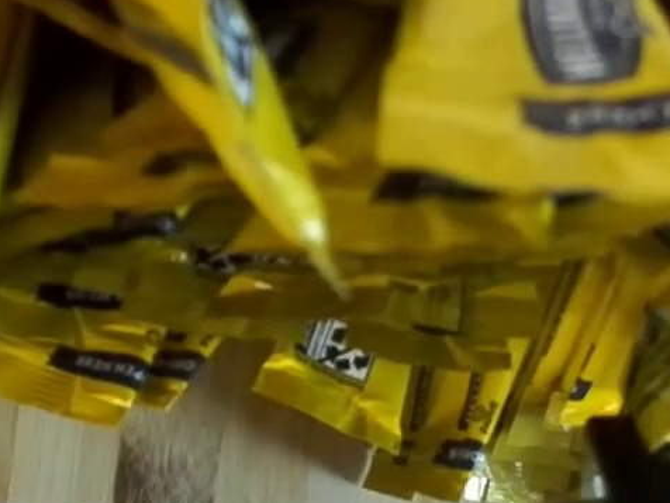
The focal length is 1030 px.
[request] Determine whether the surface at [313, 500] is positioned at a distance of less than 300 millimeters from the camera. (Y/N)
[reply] Y
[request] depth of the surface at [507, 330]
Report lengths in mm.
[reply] 170
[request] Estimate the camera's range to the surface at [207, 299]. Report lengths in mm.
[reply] 163
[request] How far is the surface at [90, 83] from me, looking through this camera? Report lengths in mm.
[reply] 129
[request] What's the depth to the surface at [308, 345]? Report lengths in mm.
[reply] 191
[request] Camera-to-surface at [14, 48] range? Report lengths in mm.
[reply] 125
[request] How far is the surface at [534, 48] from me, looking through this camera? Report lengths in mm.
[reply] 94
